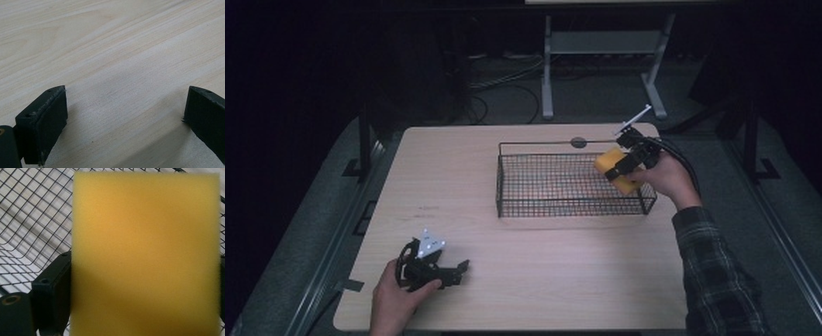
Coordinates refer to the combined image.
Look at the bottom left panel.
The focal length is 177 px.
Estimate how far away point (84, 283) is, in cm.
7.8
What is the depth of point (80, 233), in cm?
7.7
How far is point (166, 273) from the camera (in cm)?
7.6
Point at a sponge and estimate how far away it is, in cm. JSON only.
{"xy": [146, 260], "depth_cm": 7.6}
